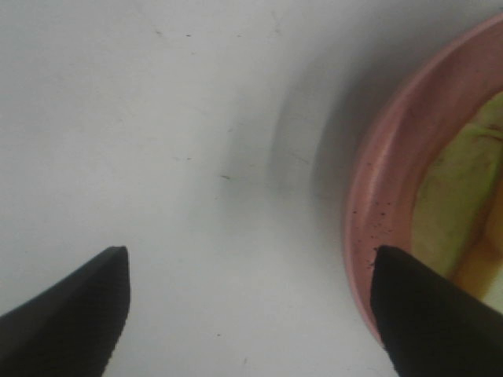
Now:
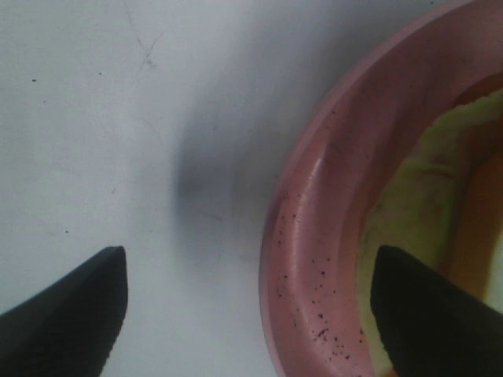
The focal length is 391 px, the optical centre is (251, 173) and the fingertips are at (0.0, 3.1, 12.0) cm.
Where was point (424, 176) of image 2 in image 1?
[480, 139]
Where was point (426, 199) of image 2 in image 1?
[478, 157]
